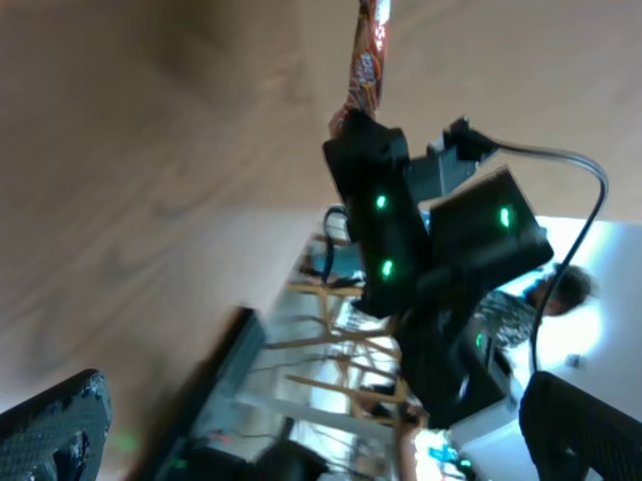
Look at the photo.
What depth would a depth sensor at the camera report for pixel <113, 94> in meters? 0.37 m
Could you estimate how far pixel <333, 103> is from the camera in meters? 0.74 m
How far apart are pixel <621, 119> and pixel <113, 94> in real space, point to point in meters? 0.63 m
